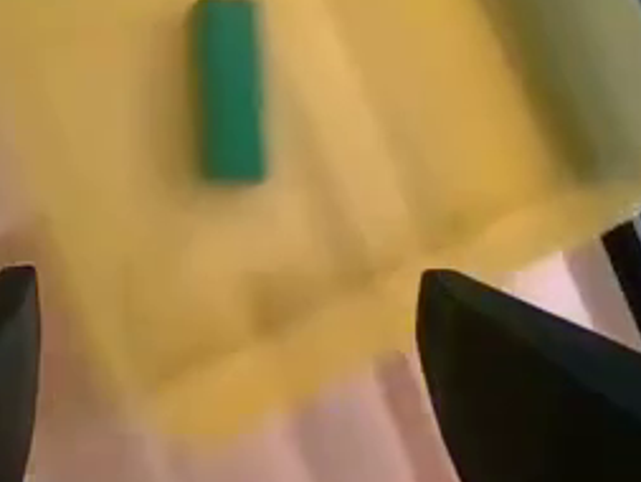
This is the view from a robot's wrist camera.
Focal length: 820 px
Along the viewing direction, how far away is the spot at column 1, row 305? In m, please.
0.087 meters, roughly.
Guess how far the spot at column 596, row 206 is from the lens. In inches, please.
Estimated at 13.9 inches.
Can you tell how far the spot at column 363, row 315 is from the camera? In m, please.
Maybe 0.342 meters.
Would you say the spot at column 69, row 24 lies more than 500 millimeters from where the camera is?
No
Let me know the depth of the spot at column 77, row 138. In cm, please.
Its depth is about 29.2 centimeters.
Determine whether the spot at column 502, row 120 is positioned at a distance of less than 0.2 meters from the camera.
No
